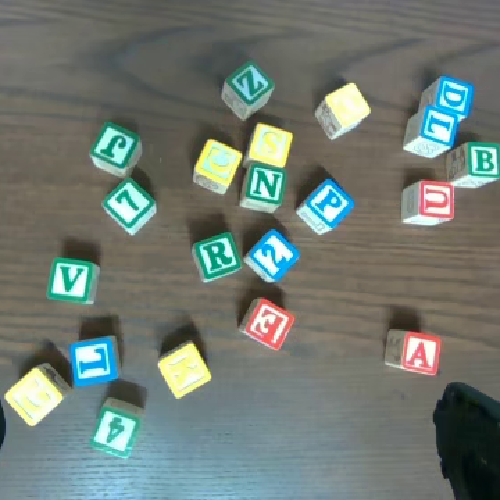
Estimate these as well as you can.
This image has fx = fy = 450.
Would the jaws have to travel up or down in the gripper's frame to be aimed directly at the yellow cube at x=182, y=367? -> down
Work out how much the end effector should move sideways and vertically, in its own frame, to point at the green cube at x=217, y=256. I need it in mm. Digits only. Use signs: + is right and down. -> (1, 83)
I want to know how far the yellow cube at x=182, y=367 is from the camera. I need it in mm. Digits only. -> 330
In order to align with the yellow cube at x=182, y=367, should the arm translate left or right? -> left
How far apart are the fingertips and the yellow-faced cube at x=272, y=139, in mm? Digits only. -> 294
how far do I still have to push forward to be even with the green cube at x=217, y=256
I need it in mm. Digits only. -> 235
